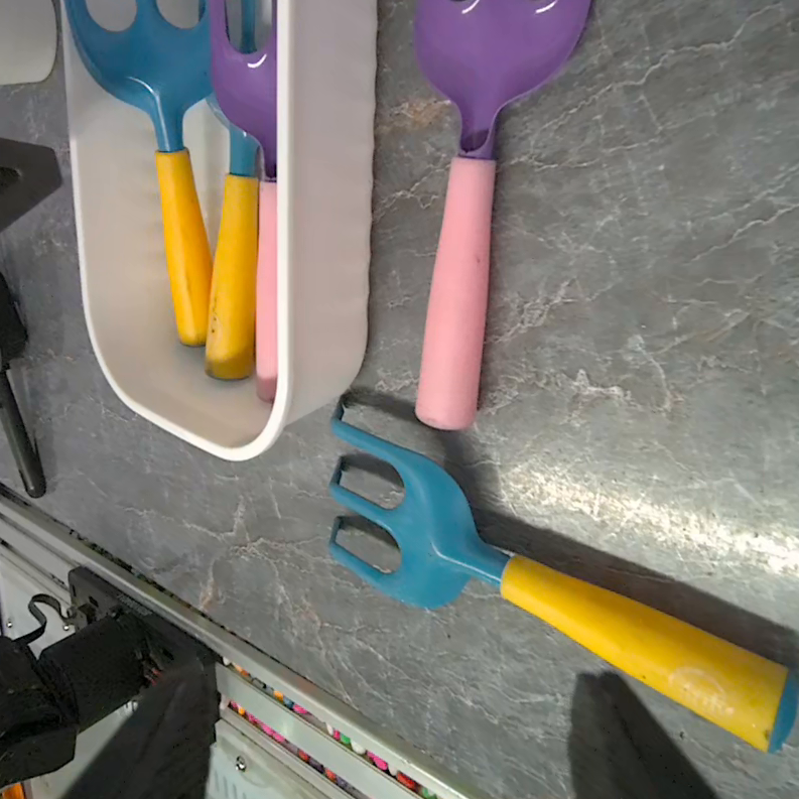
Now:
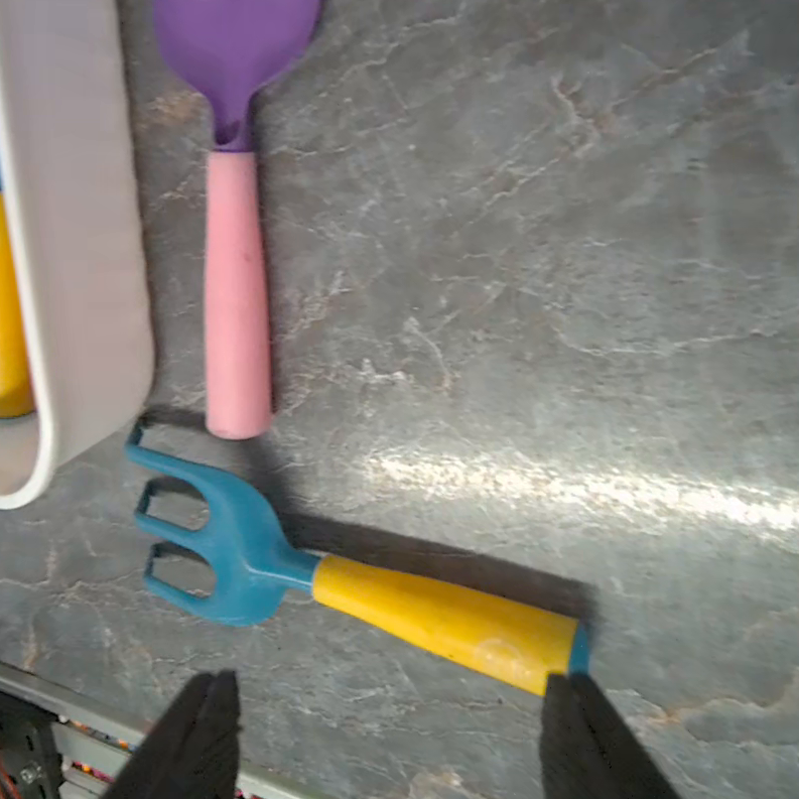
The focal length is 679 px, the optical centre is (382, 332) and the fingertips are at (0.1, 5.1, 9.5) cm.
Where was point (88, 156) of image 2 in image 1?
[341, 152]
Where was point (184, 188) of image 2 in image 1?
[417, 189]
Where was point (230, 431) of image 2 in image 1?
[438, 421]
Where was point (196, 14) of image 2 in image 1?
[456, 28]
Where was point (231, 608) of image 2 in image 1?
[412, 587]
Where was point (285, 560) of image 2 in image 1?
[474, 552]
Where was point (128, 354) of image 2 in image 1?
[348, 336]
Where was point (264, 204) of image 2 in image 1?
[497, 210]
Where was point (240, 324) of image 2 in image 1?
[461, 322]
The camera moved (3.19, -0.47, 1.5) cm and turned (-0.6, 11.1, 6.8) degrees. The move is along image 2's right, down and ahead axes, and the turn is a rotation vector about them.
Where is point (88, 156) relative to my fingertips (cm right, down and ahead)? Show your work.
Same point in image 1: (341, 152)
Lens distortion: small
Without the rotation = (341, 152) rotated by (0.6, -11.1, -6.8) degrees = (183, 152)
Parallax in x = 183 - 88 = 95 px
Pixels from centre = 183 - 382 = -199 px
Depth = (focal length * move right - pixels from centre * move ahead) / parallax = (679 * 3.19 - (-199) * 1.5) / 95 = (2166.01 - (-298.5)) / 95 = 2464.51 / 95 = 25.9 cm
Right of the camera: about -11.3 cm
Down from the camera: about -6.3 cm
From the fingertips = (right, down, depth) - fingertips = (-11.3, -6.3, 25.9) - (0.1, 5.1, 9.5) = (-11.4, -11.4, 16.4) cm
Would the fingertips close on that exact spot? no
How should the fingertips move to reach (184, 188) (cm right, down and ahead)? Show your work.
Same point in image 1: (417, 189)
Lens distortion: small
Without the rotation = (417, 189) rotated by (0.6, -11.1, -6.8) degrees = (267, 185)
Parallax in x = 267 - 184 = 83 px
Pixels from centre = 267 - 382 = -115 px
Depth = (focal length * move right - pixels from centre * move ahead) / parallax = (679 * 3.19 - (-115) * 1.5) / 83 = (2166.01 - (-172.5)) / 83 = 2338.51 / 83 = 28.2 cm
Right of the camera: about -8.2 cm
Down from the camera: about -5.6 cm
From the fingertips = (right, down, depth) - fingertips = (-8.2, -5.6, 28.2) - (0.1, 5.1, 9.5) = (-8.3, -10.7, 18.7) cm
Would the fingertips close on that exact spot? no
